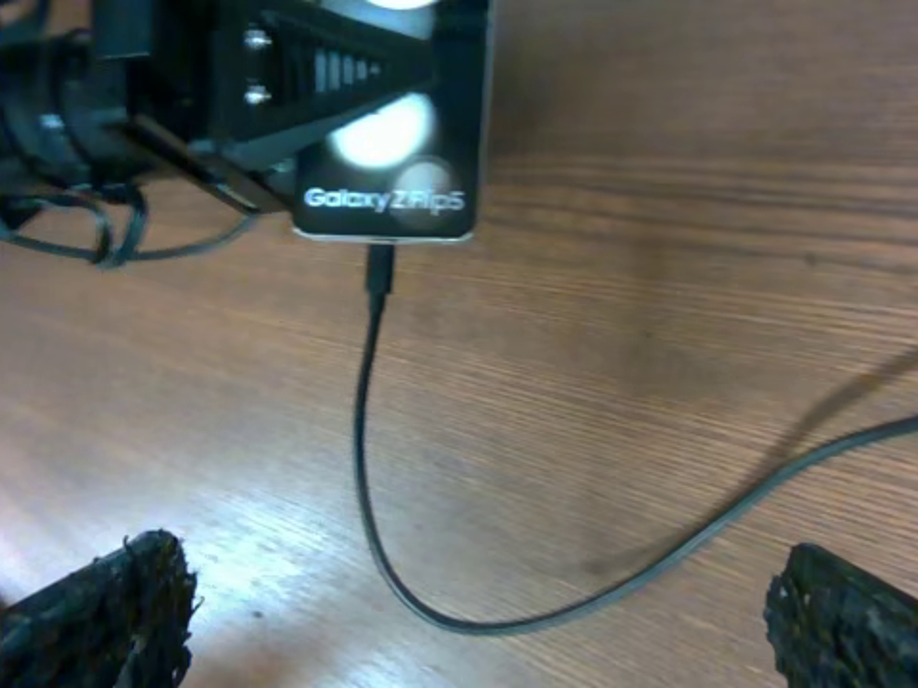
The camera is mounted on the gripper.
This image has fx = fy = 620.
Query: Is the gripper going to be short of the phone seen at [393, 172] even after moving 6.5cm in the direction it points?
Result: Yes.
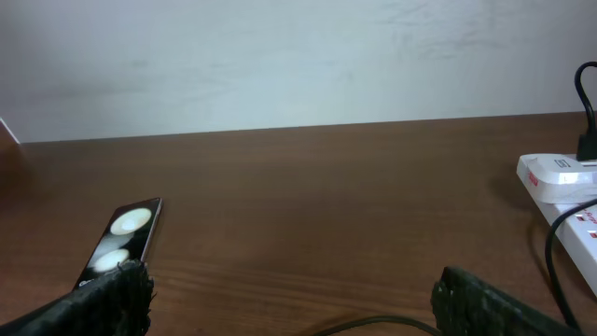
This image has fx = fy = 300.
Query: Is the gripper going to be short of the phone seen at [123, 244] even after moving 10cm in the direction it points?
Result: Yes.
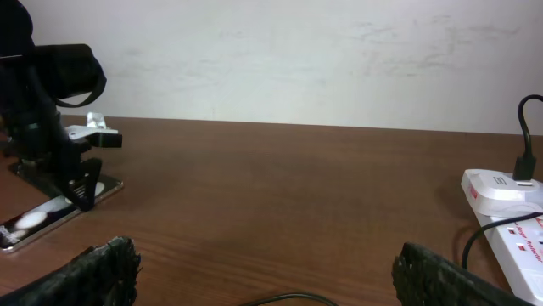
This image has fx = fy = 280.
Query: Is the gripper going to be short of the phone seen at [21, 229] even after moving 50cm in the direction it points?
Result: No.
